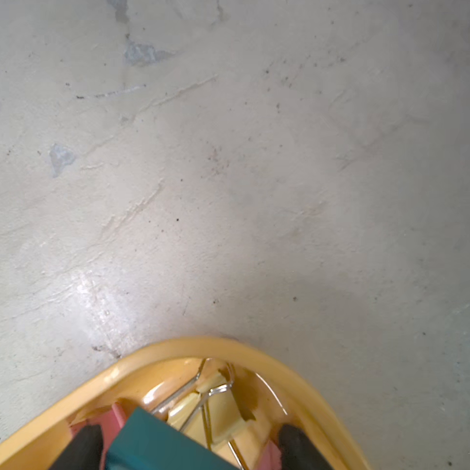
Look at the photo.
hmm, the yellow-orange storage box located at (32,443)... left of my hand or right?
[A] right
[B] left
B
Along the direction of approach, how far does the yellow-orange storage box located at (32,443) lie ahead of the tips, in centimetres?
1.1 centimetres
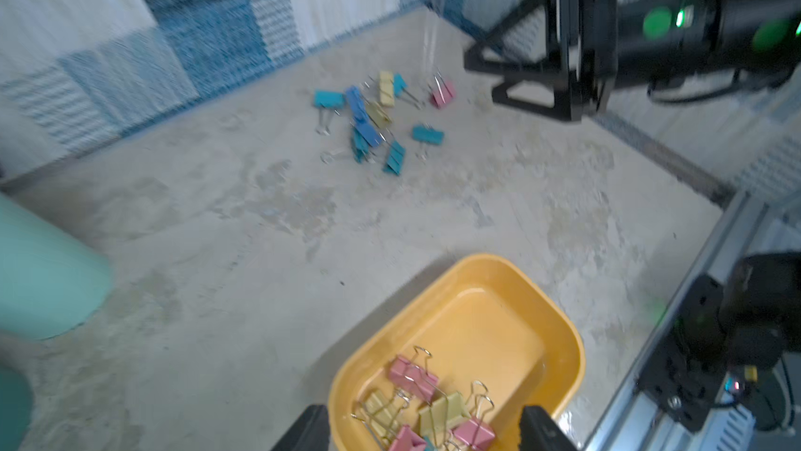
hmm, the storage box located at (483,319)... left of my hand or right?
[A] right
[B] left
A
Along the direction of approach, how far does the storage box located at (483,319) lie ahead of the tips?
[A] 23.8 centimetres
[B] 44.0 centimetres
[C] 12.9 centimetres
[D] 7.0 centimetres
A
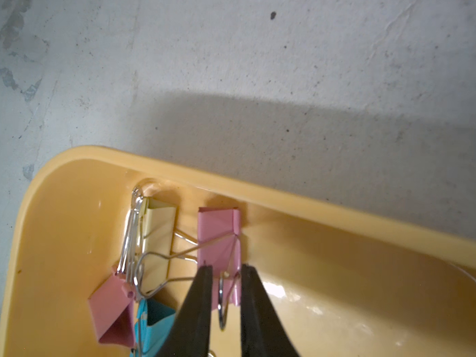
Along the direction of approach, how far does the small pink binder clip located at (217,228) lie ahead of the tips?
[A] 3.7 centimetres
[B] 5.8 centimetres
A
